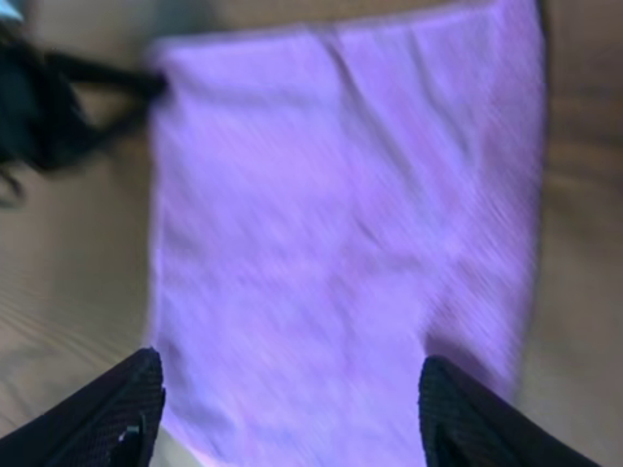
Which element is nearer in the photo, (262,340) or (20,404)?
(262,340)

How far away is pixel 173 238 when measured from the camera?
0.33 m

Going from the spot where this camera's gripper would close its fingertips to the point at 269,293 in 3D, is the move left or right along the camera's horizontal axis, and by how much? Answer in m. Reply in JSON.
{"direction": "left", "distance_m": 0.024}

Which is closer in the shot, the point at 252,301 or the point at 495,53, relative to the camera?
the point at 495,53

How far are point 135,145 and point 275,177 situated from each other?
14.3cm

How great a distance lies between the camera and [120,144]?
363 mm

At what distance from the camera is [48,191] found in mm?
394

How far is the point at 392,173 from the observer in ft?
0.87

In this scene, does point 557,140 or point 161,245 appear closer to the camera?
point 557,140

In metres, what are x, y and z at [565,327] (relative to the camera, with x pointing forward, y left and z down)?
(0.222, -0.130, 0.049)

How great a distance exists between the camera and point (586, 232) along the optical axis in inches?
8.80

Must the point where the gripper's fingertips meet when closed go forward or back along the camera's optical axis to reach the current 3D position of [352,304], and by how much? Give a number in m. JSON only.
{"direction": "forward", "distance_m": 0.172}

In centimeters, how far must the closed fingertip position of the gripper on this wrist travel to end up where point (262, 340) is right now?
19.9

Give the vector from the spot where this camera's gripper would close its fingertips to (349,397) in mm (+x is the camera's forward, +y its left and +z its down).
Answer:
(166, -29, 67)

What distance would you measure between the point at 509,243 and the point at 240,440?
0.703 ft

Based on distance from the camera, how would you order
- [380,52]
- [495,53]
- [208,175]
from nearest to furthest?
[495,53]
[380,52]
[208,175]

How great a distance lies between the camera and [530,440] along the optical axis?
6.3cm

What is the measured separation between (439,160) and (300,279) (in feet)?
0.38

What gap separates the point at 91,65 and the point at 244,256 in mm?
160

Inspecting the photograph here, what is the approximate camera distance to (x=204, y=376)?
0.995ft

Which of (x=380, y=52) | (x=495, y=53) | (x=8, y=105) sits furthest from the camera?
(x=380, y=52)

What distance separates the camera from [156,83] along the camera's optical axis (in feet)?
0.95

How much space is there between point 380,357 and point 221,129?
0.657 feet

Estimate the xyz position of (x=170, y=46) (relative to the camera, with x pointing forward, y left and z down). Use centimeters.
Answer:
(34.7, 11.9, -15.8)

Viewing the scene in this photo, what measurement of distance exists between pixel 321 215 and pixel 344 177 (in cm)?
3.0

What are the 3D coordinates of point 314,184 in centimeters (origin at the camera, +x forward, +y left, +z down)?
(28.6, -0.2, -3.3)

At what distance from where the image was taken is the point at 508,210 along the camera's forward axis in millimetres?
239
